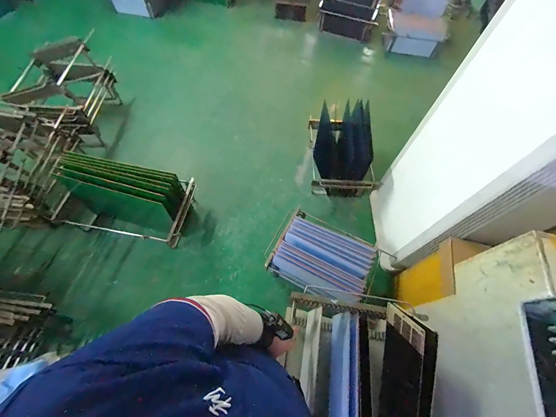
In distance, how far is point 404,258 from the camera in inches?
52.94

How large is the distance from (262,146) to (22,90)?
4.965ft

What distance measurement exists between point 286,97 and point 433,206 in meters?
1.585

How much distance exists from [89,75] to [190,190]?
3.929ft

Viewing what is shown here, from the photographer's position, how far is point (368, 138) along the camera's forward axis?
1582mm

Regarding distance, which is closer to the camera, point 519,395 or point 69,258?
point 519,395

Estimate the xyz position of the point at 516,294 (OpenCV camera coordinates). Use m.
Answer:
(0.513, 0.184, 0.554)

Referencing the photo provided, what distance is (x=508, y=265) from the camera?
59.0 centimetres

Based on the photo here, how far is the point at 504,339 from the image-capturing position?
561 millimetres

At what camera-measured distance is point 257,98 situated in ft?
7.213

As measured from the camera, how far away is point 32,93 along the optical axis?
1.549 m

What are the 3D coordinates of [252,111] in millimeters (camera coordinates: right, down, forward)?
(-213, -816, 2170)

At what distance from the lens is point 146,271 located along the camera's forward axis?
5.026 ft

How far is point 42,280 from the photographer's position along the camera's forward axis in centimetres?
144.8

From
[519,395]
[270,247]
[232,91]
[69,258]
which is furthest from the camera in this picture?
[232,91]

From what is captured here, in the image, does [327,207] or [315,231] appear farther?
[327,207]

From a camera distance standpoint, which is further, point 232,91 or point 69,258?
point 232,91

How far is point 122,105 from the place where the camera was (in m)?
1.929

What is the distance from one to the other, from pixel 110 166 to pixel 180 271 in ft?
2.250

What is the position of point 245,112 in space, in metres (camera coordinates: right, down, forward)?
(-0.277, -0.806, 2.177)

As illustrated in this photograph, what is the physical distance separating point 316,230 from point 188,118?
1.492 meters

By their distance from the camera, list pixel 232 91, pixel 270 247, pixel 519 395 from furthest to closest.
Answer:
pixel 232 91 → pixel 270 247 → pixel 519 395

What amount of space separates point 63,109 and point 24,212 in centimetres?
62.6
